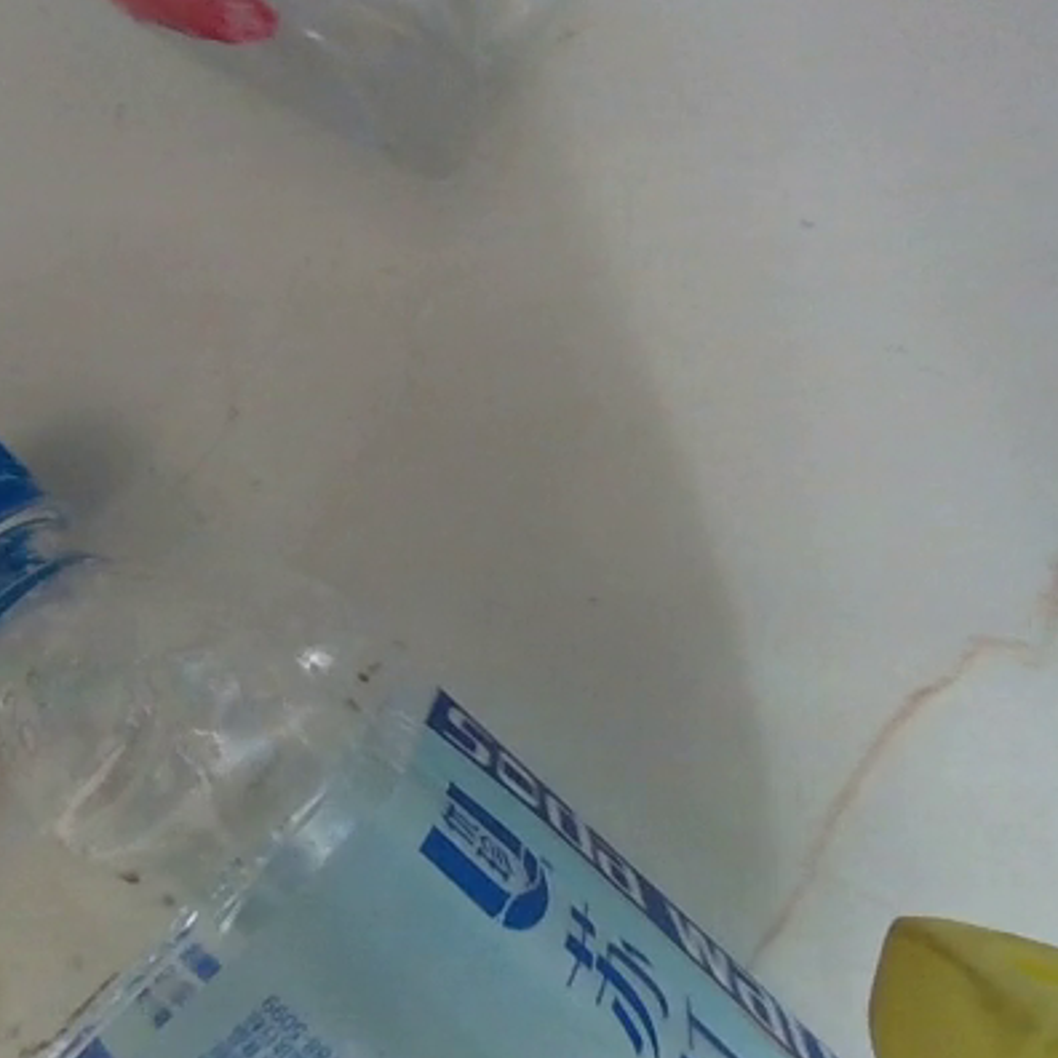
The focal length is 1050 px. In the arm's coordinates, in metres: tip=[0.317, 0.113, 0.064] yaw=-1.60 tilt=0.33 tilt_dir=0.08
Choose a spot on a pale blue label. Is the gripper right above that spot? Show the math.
Pale blue label: at (332, 939)
Spot straight below the gripper: (421, 966)
Gap right in the image ≈ -0.007 m
Gap up in the image ≈ 0.004 m
Image right, in the arm's axes = (cos(yaw), sin(yaw)) = (cos(-1.60), sin(-1.60)) = (-0.029, -1.000)
Image up, in the arm's axes = (-sin(yaw), cos(yaw)) = (1.000, -0.029)
Move = gap right × image right + gap up × image up = -0.007 × (-0.029, -1.000) + 0.004 × (1.000, -0.029) = (0.004, 0.007) m
New position = tip + move = (0.317, 0.113) + (0.004, 0.007) = (0.321, 0.120) m
Length of the move = √(0.004² + 0.007²) = 0.008 m
Lined up (within 0.02 m)? 0.008 < 0.02, so yes
